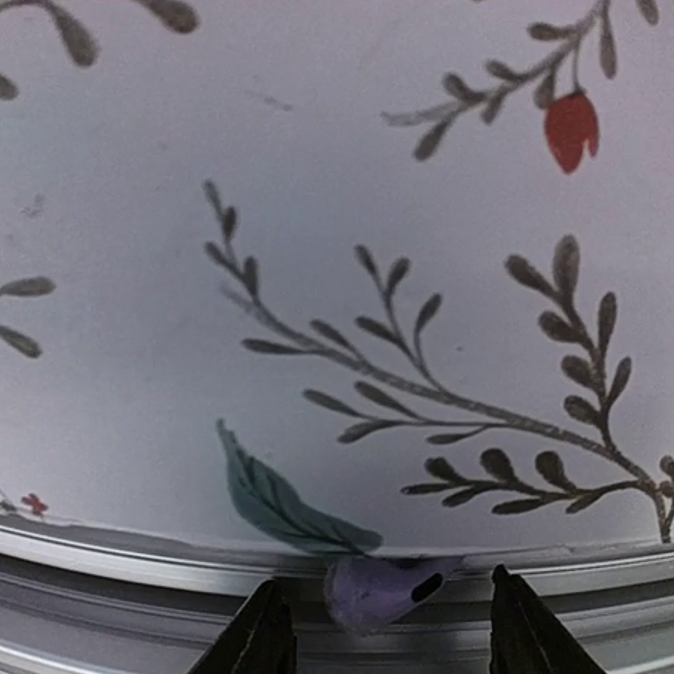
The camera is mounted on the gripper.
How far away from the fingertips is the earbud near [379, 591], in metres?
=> 0.014 m.
